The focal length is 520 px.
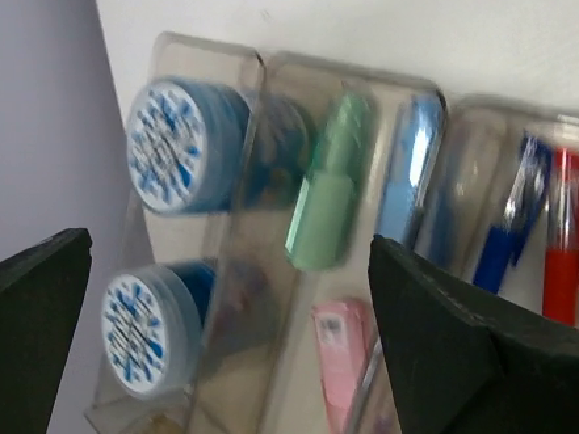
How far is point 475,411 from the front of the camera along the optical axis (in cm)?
8.4

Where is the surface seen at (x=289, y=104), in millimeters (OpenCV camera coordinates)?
(0, -56, 256)

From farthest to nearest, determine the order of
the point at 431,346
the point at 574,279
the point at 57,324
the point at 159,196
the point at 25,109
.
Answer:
the point at 25,109 → the point at 159,196 → the point at 574,279 → the point at 57,324 → the point at 431,346

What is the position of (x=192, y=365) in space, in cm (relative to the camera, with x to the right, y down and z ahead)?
(-4.6, 7.0, 24.5)

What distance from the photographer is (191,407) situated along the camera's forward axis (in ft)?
0.825

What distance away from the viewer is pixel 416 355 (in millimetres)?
112

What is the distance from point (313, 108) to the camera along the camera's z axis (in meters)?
0.259

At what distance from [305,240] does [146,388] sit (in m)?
0.105

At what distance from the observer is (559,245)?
0.620ft

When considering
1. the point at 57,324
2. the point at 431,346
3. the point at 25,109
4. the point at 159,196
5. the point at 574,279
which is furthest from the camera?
the point at 25,109

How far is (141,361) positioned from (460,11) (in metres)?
0.214

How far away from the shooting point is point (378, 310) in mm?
142

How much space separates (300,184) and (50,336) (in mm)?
156

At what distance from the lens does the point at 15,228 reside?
1.122 feet

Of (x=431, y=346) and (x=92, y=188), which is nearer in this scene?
(x=431, y=346)

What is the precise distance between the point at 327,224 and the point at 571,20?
0.125 metres

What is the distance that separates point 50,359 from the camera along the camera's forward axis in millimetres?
121

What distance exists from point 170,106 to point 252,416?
0.179 meters

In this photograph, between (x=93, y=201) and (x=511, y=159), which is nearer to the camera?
(x=511, y=159)

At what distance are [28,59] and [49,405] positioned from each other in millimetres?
358

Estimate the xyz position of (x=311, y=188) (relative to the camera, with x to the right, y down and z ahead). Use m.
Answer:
(0.010, -0.014, 0.241)

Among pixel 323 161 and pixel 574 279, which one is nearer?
pixel 574 279

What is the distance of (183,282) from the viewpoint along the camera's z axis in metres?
0.252
